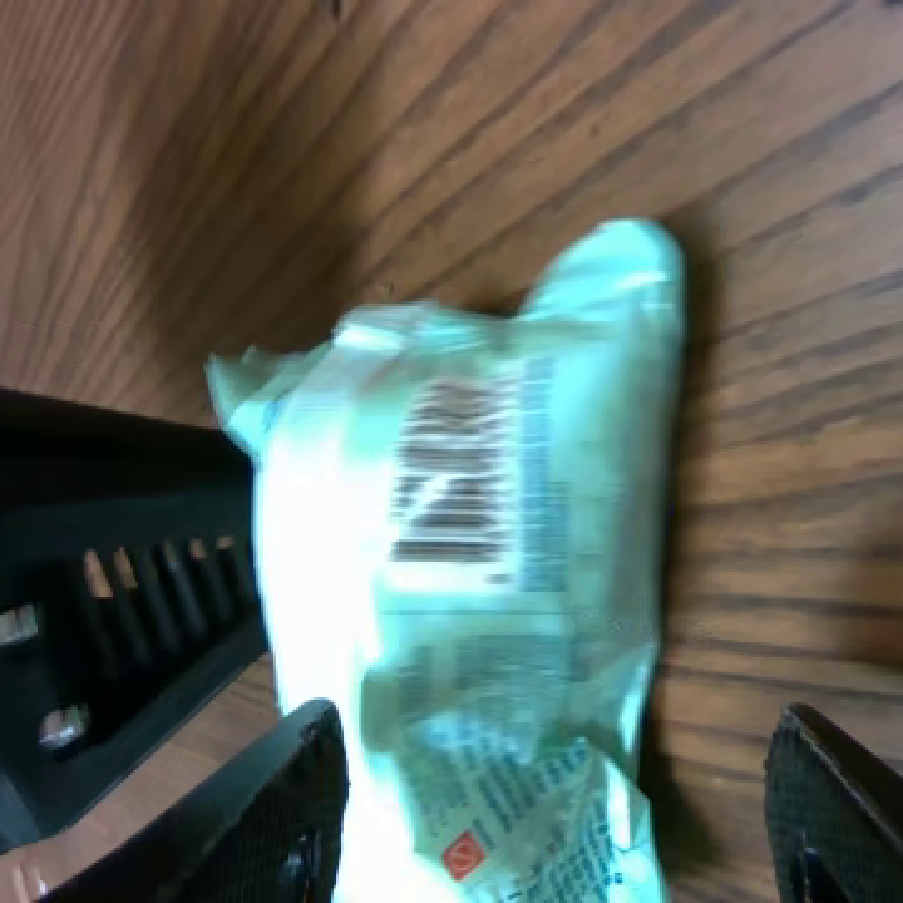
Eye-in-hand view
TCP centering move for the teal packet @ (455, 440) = left: 1.2cm, up: 3.0cm
